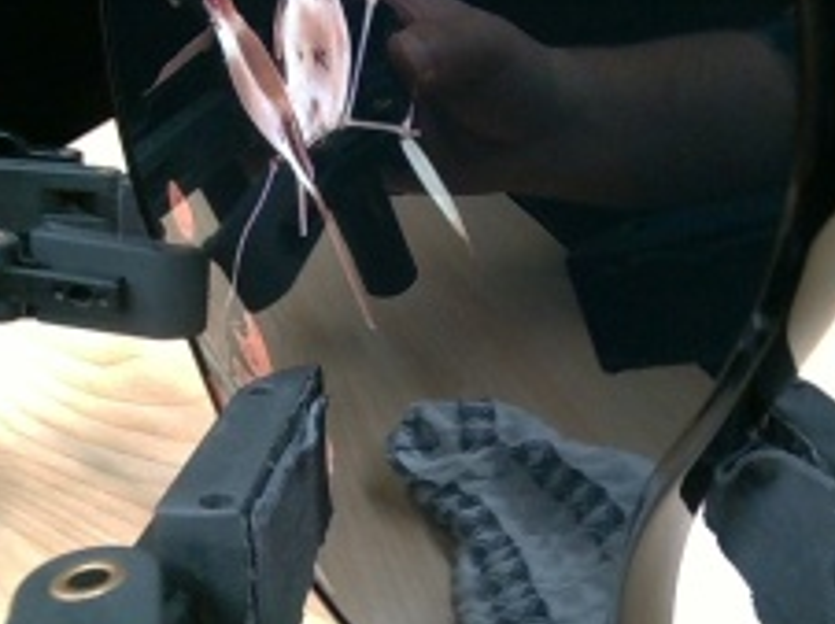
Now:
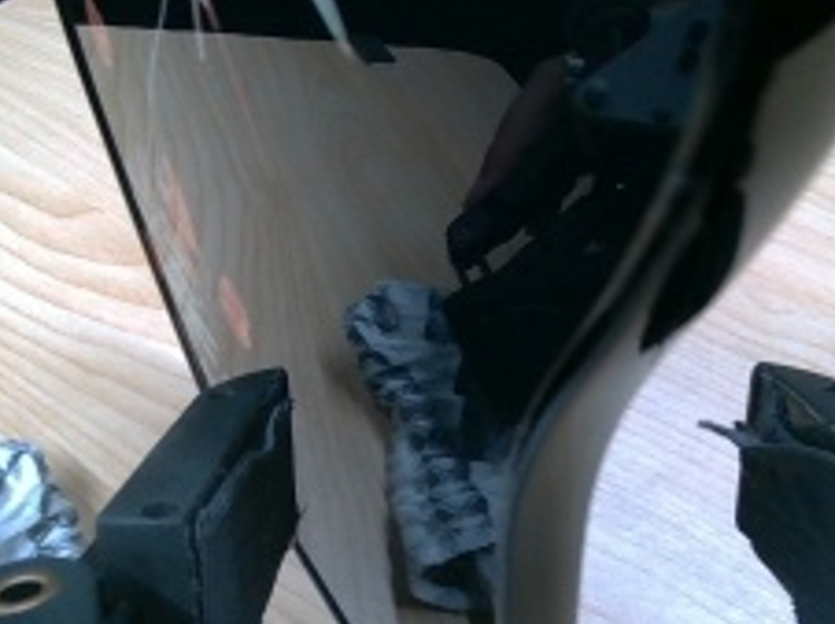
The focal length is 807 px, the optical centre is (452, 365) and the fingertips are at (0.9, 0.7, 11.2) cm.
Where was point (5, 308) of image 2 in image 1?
[59, 455]
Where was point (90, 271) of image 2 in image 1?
[138, 414]
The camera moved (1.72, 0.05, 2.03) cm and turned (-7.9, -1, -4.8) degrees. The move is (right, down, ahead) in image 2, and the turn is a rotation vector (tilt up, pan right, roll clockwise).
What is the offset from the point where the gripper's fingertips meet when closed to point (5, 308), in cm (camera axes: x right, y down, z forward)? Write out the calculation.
Same point in image 1: (59, 455)
Lens distortion: small
Without the rotation = (59, 455) rotated by (7.9, 1, 4.8) degrees = (76, 311)
Shift in x = 76 - 5 = 71 px
Pixels from centre = 76 - 452 = -376 px
Depth = (focal length · move right - pixels from centre · move ahead) / shift = (807 · 1.72 - (-376) · 2.03) / 71 = (1388.04 - (-763.28)) / 71 = 2151.32 / 71 = 30.3 cm
Right of the camera = (x - centre x) · depth / focal length = (5 - 452) · 30.3 / 807 = -16.8 cm
Down from the camera = (y - centre y) · depth / focal length = (308 - 365) · 30.3 / 807 = -2.1 cm
From the fingertips = (right, down, depth) - fingertips = (-16.8, -2.1, 30.3) - (0.9, 0.7, 11.2) = (-17.7, -2.8, 19.1) cm
Would the fingertips close on that exact spot? no
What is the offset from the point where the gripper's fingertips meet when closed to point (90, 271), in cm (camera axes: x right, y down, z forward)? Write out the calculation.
Same point in image 1: (138, 414)
Lens distortion: small
Without the rotation = (138, 414) rotated by (7.9, 1, 4.8) degrees = (155, 277)
Shift in x = 155 - 90 = 65 px
Pixels from centre = 155 - 452 = -297 px
Depth = (focal length · move right - pixels from centre · move ahead) / shift = (807 · 1.72 - (-297) · 2.03) / 65 = (1388.04 - (-602.91)) / 65 = 1990.95 / 65 = 30.6 cm
Right of the camera = (x - centre x) · depth / focal length = (90 - 452) · 30.6 / 807 = -13.7 cm
Down from the camera = (y - centre y) · depth / focal length = (271 - 365) · 30.6 / 807 = -3.6 cm
From the fingertips = (right, down, depth) - fingertips = (-13.7, -3.6, 30.6) - (0.9, 0.7, 11.2) = (-14.6, -4.3, 19.4) cm
Would the fingertips close on that exact spot? no
